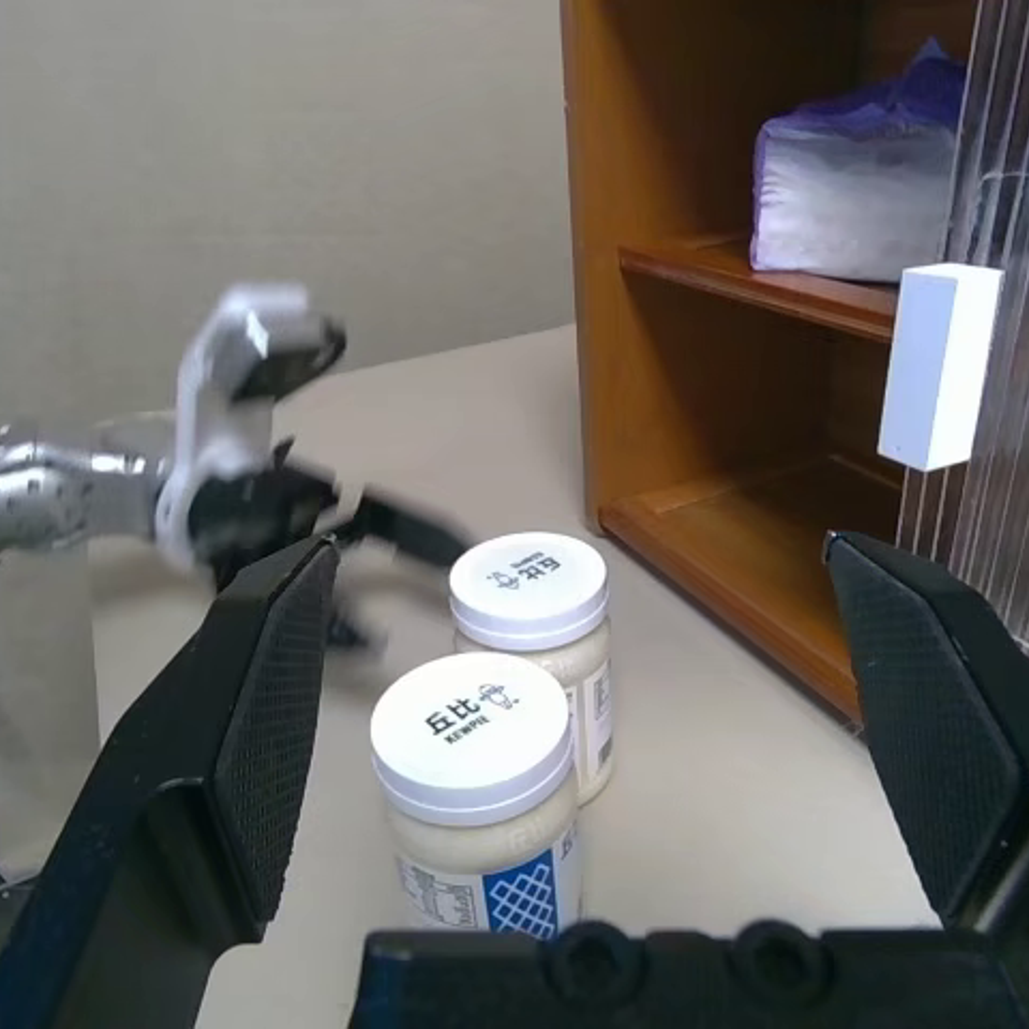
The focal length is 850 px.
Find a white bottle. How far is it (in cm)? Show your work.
Position in the image: (470, 727)
Edge pixels: (388, 807), (576, 790)
Apparent size = sqrt((576 - 388)**2 + (807 - 790)**2) = 189 px
Physical size ~ 5.3 cm
Depth = focal length * physical size / apparent size = 850 * 5.3 / 189 = 23.8 cm
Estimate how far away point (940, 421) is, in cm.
24.8
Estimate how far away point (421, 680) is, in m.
0.253
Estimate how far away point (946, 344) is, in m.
0.238
